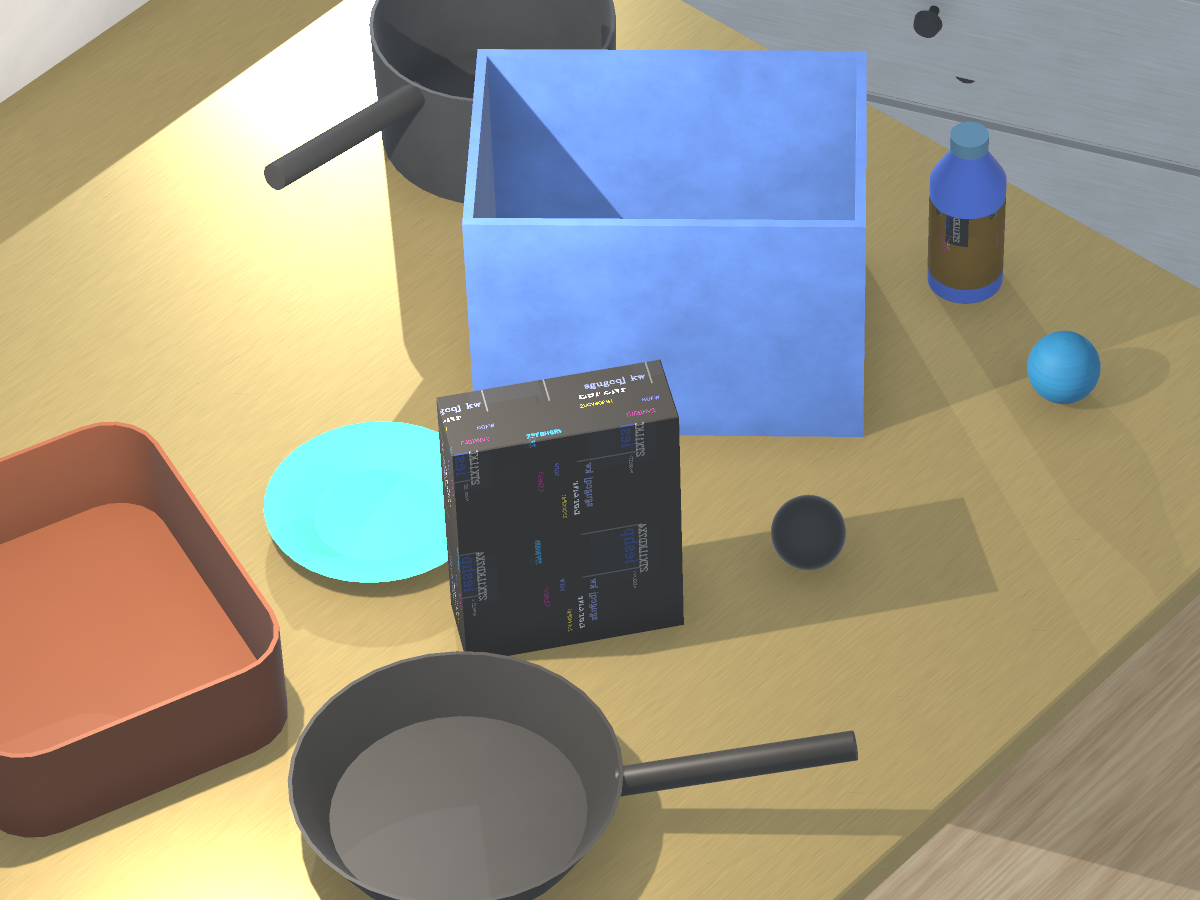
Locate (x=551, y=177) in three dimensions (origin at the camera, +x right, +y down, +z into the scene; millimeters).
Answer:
(-38, -215, 3911)

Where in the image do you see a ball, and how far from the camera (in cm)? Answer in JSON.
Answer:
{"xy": [808, 532], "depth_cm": 369.2}

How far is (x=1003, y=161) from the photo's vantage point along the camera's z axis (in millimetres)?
4971

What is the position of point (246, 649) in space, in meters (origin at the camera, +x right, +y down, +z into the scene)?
(-0.263, 0.148, 3.687)

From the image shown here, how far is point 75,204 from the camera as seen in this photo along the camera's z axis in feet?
13.269

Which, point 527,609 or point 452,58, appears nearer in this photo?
point 527,609

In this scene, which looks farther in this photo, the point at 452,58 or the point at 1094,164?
the point at 1094,164

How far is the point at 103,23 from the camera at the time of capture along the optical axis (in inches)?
165.01

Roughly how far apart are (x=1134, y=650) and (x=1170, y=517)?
4.76 inches

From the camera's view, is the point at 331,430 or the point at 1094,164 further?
the point at 1094,164

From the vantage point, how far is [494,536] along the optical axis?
11.766 ft

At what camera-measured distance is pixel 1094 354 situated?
382.3 cm

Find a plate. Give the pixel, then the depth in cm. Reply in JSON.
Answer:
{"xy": [361, 503], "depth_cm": 379.0}

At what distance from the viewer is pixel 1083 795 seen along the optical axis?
15.637 ft

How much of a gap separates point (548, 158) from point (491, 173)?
0.047 meters

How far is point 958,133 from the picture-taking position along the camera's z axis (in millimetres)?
3846

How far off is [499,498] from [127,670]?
328 millimetres

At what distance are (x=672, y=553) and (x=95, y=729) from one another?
0.445m

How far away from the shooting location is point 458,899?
3511 millimetres
